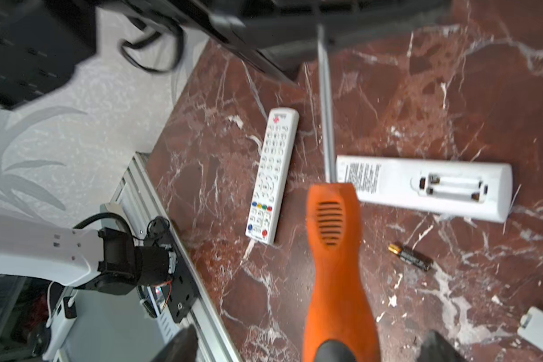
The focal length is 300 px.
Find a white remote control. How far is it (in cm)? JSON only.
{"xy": [283, 117], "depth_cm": 43.8}
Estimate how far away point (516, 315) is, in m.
0.258
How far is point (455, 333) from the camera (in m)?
0.282
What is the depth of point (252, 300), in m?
0.435
